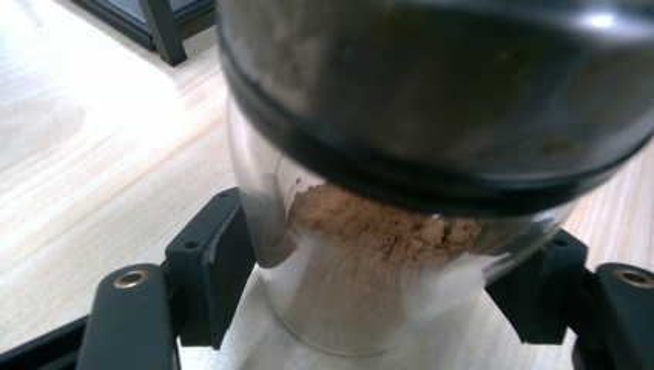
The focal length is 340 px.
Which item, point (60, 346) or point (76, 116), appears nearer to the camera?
point (60, 346)

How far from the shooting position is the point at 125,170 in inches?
6.79

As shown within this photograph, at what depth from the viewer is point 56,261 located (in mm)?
142

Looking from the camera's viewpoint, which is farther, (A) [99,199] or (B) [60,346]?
(A) [99,199]

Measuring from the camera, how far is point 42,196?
0.160 meters

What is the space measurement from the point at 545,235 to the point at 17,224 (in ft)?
0.667

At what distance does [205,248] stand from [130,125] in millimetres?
159

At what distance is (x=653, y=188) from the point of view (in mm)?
189

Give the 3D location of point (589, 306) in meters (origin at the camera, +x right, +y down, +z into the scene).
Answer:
(0.050, 0.023, 0.063)

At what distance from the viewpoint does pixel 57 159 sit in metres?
0.173

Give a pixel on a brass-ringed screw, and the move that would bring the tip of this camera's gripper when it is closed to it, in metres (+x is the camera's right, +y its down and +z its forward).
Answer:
(130, 278), offset (-0.048, 0.011, -0.048)

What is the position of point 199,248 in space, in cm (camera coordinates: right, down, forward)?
(-2.5, 1.3, 6.7)

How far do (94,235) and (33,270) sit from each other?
2.5cm

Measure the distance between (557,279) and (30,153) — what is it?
0.231m

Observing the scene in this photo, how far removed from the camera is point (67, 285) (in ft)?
0.446

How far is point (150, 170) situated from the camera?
174 mm

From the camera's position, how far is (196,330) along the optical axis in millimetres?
70
